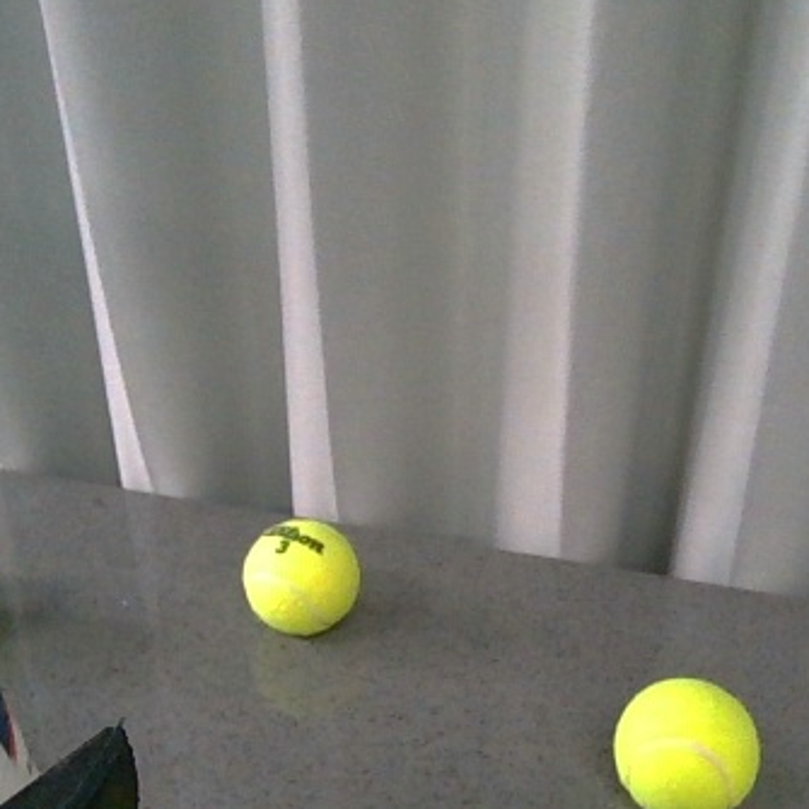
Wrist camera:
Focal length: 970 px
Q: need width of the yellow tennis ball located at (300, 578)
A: Best guess: 6.8 centimetres.
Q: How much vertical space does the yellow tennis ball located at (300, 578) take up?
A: It stands 6.5 centimetres high.
